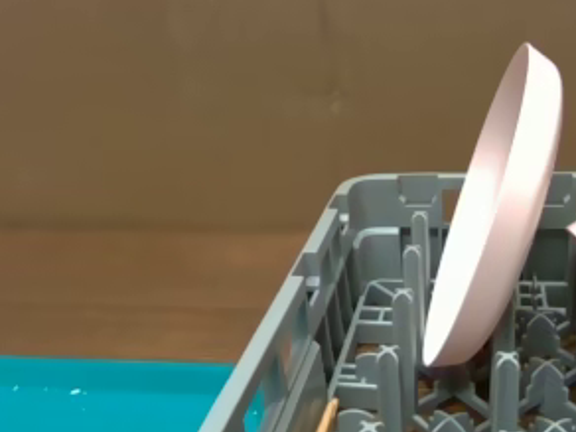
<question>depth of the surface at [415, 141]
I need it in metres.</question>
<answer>0.613 metres</answer>
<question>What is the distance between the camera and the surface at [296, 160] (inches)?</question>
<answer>25.7 inches</answer>
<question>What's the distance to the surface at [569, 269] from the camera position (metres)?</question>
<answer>0.437 metres</answer>
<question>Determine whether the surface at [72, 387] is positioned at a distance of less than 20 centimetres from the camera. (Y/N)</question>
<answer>N</answer>
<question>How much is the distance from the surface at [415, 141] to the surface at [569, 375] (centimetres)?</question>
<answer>30.2 centimetres</answer>
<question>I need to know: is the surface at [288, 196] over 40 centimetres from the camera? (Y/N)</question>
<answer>Y</answer>
